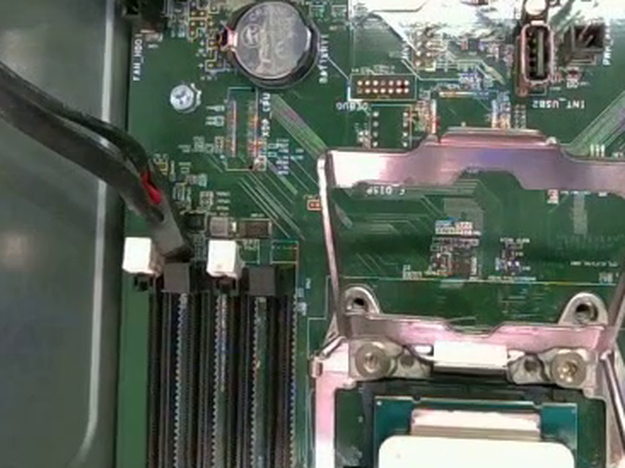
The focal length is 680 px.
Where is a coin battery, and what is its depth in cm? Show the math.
Pixel: (274, 43)
Endpoints: (239, 10), (305, 75)
Apparent size = √((305 − 239)² + (75 − 10)²) = 93 px
True size ≈ 2.2 cm
Depth = focal length × true size ÷ apparent size = 680 × 2.2 ÷ 93 = 16.1 cm
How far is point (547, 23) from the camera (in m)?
0.17
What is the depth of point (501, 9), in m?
0.17
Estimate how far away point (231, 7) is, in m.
0.17
